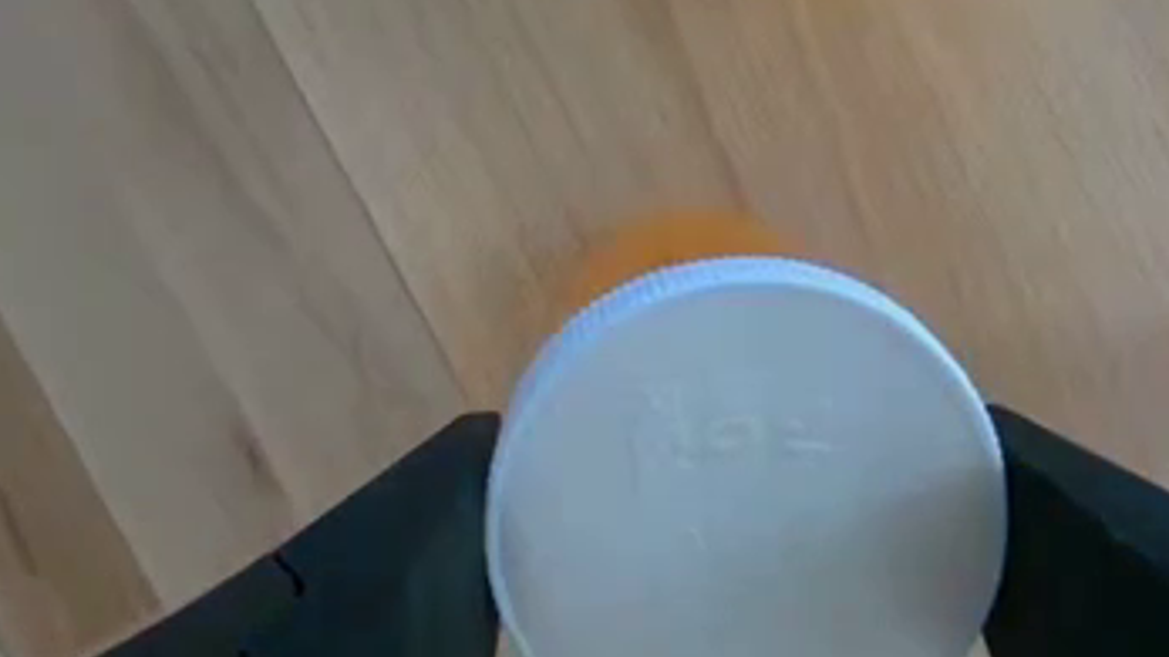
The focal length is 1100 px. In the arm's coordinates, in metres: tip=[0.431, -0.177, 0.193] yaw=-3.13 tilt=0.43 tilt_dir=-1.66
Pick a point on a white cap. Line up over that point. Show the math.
White cap: at (746, 473)
Spot straight below the gripper: (745, 458)
Gap right in the image ~ -0.003 m
Gap up in the image ~ 0.001 m
Image right, in the arm's axes = (cos(yaw), sin(yaw)) = (cos(-3.13), sin(-3.13)) = (-1.000, -0.012)
Image up, in the arm's axes = (-sin(yaw), cos(yaw)) = (0.012, -1.000)
Move = gap right * image right + gap up * image up = -0.003 * (-1.000, -0.012) + 0.001 * (0.012, -1.000) = (0.003, -0.001) m
Goal = tip + move = (0.431, -0.177) + (0.003, -0.001) = (0.434, -0.178) m
Length of the move = sqrt(0.003**2 + (-0.001)**2) = 0.003 m
Already lined up (within 0.02 m)? 0.003 < 0.02, so yes
